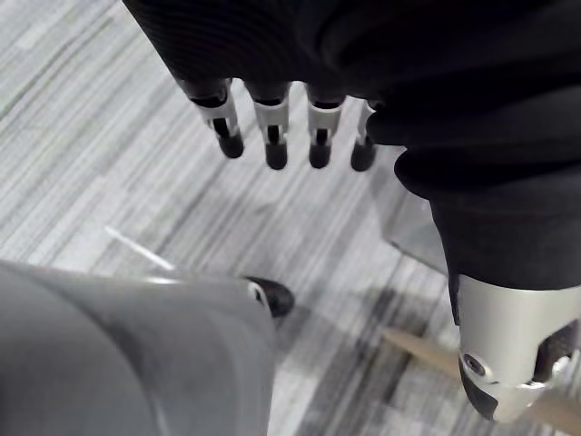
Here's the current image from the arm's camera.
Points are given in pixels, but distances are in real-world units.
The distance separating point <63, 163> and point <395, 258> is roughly 71 cm.
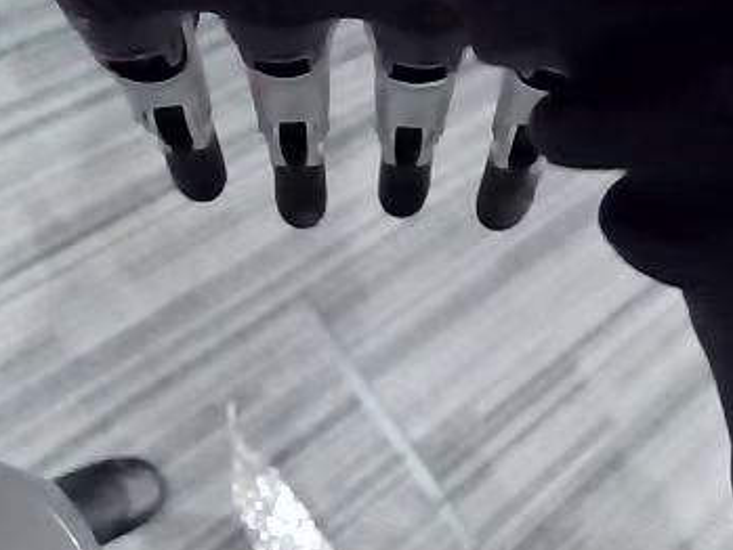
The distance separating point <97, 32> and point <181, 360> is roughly 52 cm.
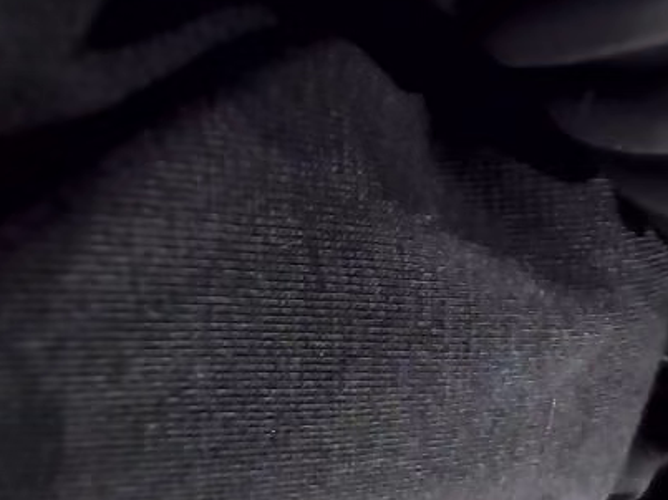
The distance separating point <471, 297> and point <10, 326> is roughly 5 cm.
